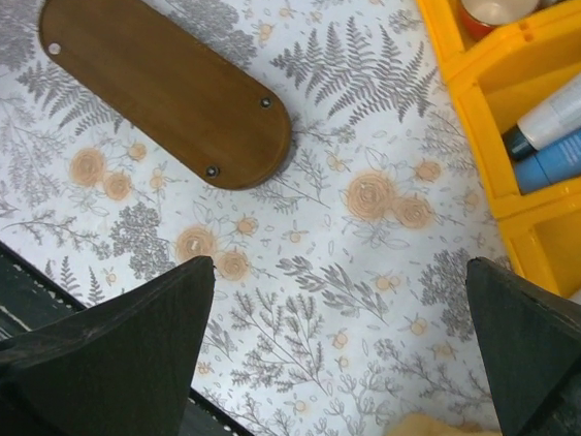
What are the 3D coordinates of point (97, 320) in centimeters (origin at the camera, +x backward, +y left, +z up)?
(-9.6, 3.9, -2.1)

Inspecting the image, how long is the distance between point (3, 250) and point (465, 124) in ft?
1.555

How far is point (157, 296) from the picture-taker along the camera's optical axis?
111mm

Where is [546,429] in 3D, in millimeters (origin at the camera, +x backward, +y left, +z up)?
(-87, -53, -44)

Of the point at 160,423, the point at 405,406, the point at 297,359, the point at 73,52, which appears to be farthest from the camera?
the point at 73,52

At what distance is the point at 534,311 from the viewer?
0.302 ft

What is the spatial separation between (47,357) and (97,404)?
0.059 feet

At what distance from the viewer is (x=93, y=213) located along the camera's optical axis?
18.47 inches

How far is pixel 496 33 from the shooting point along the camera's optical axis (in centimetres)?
30.5

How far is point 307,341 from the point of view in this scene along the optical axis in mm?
397

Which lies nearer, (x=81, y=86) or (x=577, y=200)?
(x=577, y=200)

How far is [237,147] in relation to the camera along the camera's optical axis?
40.4cm

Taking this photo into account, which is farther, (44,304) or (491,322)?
(44,304)

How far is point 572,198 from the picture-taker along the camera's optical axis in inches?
11.12

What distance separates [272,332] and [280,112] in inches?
7.72

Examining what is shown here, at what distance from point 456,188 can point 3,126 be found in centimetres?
47.5

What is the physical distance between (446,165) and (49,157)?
1.317ft

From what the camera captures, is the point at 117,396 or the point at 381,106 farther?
the point at 381,106

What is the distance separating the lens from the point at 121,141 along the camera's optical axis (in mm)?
470

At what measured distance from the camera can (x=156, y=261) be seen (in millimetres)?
445

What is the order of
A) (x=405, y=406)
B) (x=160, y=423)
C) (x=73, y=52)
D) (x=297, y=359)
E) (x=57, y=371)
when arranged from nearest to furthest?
(x=57, y=371), (x=160, y=423), (x=405, y=406), (x=297, y=359), (x=73, y=52)

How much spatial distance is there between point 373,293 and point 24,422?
1.110 feet

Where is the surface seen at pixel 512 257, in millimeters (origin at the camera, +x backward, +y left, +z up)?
(-326, -171, -31)
